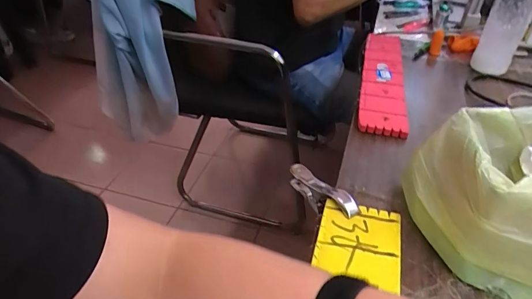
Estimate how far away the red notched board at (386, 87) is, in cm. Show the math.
Edge pixels: (390, 35), (381, 135)
Real size ≈ 17.9 cm
Apparent size = √((390 - 381)² + (135 - 35)²) = 100 px
Focal length ≈ 370 px
Distance = focal length × real size / apparent size = 370 × 17.9 / 100 = 66.2 cm
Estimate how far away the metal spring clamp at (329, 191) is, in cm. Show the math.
Edge pixels: (289, 169), (359, 212)
Real size ≈ 9.9 cm
Apparent size = √((359 - 289)² + (212 - 169)²) = 82 px
Distance = focal length × real size / apparent size = 370 × 9.9 / 82 = 44.7 cm
